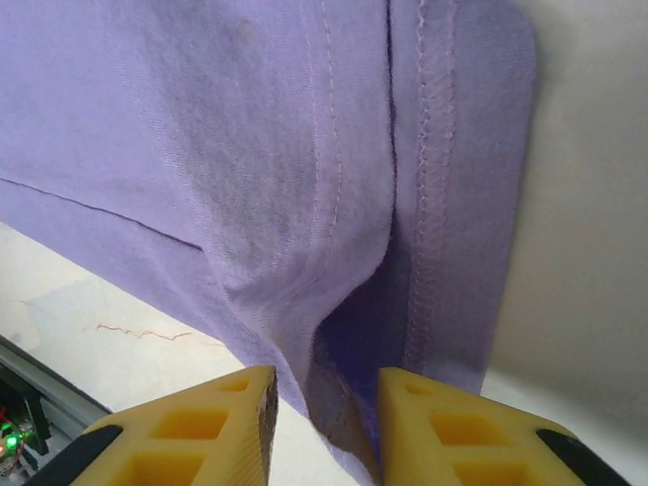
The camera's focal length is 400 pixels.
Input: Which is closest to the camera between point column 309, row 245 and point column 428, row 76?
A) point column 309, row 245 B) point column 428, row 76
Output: B) point column 428, row 76
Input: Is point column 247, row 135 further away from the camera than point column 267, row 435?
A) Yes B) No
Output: A) Yes
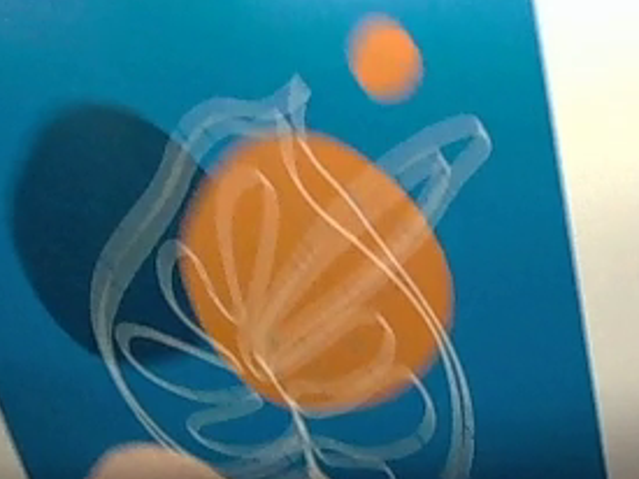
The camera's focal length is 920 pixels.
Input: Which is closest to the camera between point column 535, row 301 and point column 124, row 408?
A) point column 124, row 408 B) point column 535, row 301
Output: B) point column 535, row 301
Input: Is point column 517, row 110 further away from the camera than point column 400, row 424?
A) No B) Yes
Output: A) No
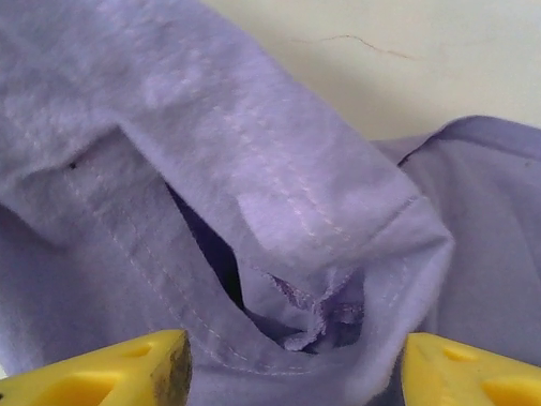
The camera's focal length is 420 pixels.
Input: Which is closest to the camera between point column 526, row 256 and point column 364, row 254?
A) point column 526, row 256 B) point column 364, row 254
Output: B) point column 364, row 254
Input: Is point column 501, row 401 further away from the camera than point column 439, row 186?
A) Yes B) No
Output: B) No
